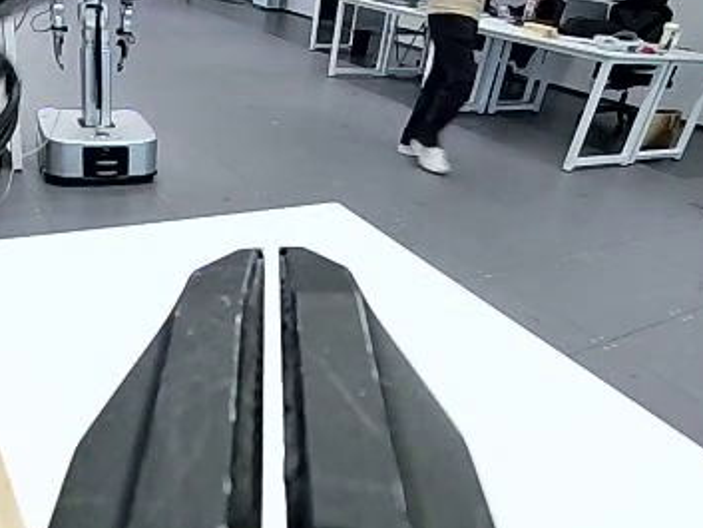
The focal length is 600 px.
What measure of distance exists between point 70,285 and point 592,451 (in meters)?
0.484

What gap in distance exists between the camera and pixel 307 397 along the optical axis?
0.064 m

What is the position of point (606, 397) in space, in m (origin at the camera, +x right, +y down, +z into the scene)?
(0.222, 0.116, 0.575)

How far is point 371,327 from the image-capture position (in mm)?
73

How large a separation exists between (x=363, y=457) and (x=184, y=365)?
0.072 ft

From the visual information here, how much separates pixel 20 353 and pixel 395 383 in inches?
18.85

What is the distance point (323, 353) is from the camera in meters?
0.069

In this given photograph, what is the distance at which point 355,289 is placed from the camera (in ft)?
0.258

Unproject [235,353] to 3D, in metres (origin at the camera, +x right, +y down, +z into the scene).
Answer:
(-0.013, 0.010, 0.069)

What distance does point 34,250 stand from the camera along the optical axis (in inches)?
24.25

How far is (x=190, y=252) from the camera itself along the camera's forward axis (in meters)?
0.666

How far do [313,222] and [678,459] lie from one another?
45.0 centimetres

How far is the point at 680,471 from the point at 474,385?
158mm

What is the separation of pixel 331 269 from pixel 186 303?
0.066ft

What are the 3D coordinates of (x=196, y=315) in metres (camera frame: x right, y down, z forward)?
(-0.019, 0.006, 0.074)

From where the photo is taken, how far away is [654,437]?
1.773ft

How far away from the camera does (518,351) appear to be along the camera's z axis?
2.005ft

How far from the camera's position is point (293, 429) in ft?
0.205
